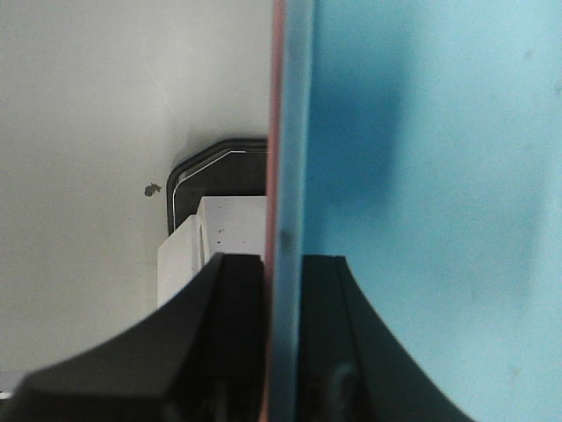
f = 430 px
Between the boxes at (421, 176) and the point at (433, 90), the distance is 3.2 centimetres.
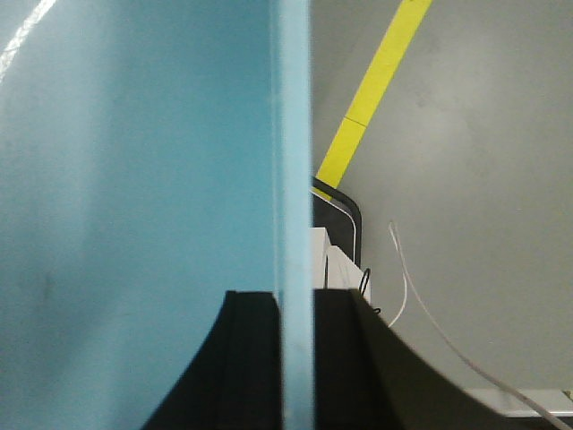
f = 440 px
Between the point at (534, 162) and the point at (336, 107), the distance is 48.3 centimetres.
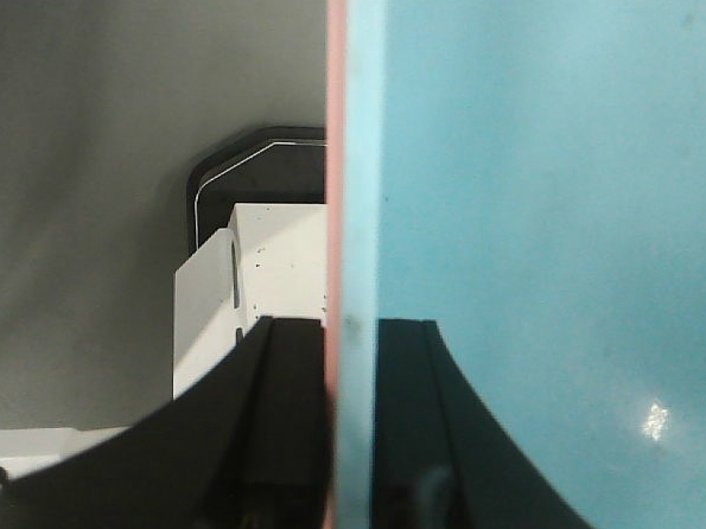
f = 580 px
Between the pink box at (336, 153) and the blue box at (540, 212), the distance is 10.8 centimetres.
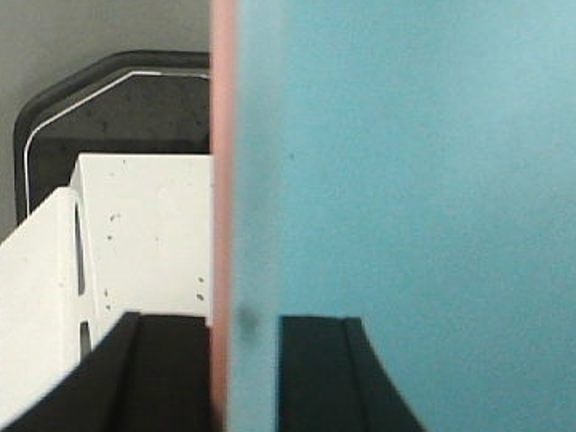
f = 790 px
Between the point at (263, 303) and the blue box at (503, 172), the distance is 10.4 centimetres.
